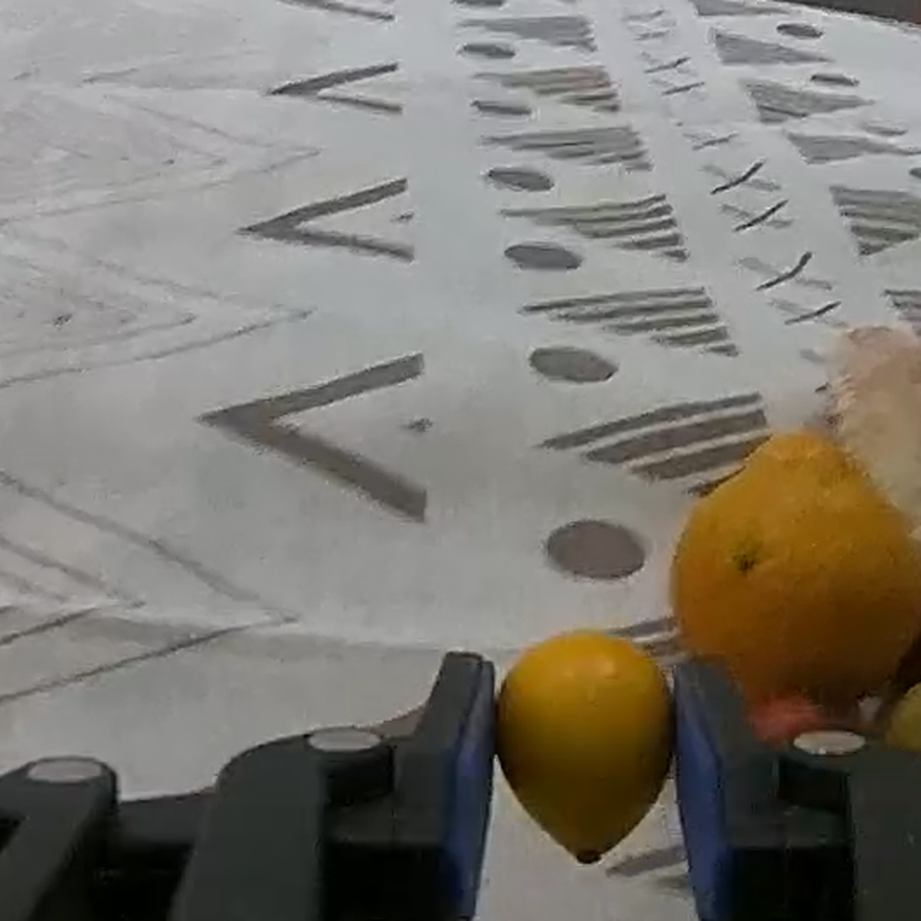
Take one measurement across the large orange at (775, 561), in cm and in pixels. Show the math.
Physical span ≈ 4.1 cm
Edge pixels: (708, 494), (890, 676)
Span in the image = √((890 − 708)² + (676 − 494)²) = 257 px
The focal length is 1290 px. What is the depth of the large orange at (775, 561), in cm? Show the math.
Distance from the camera = focal length × physical span / span in the image = 1290 × 4.1 / 257 = 20.6 cm
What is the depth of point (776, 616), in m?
0.193
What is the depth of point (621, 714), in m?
0.134
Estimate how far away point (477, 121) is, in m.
0.370
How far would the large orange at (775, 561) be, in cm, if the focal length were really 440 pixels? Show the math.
Distance from the camera = focal length × physical span / span in the image = 440 × 4.1 / 257 = 7.0 cm
